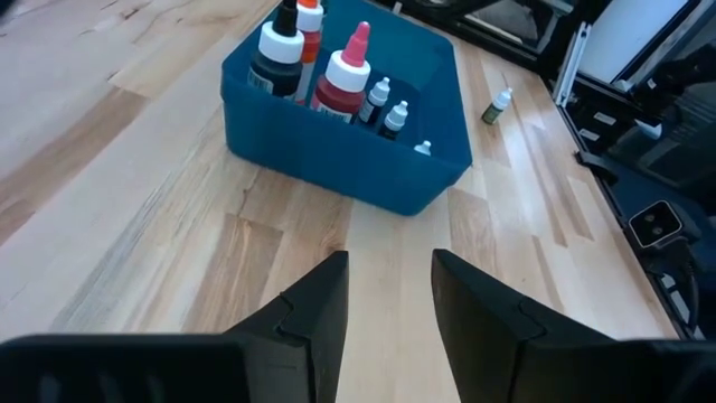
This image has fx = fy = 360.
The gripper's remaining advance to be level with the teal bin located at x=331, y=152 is sixteen centimetres.
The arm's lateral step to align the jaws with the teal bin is three centimetres to the left.
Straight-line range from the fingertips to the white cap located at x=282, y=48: eighteen centimetres.
